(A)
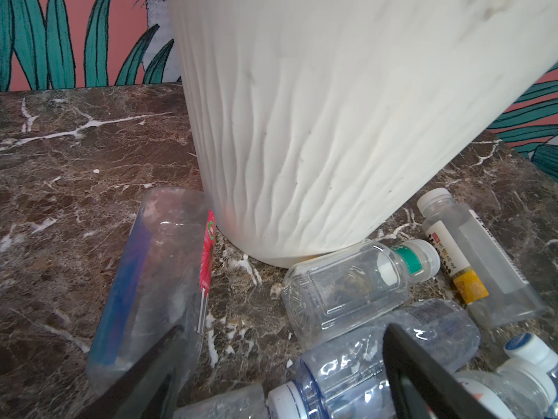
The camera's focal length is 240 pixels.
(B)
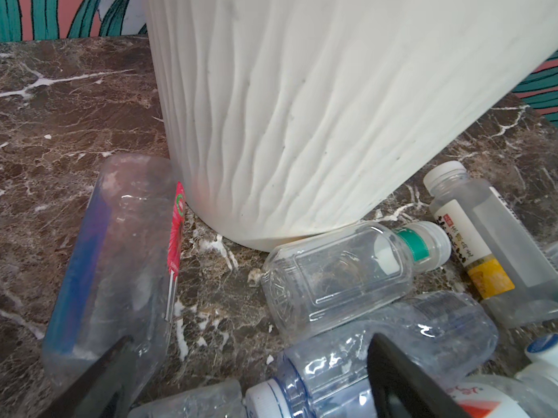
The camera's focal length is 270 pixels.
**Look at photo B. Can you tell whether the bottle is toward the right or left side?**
right

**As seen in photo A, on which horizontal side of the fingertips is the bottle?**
right

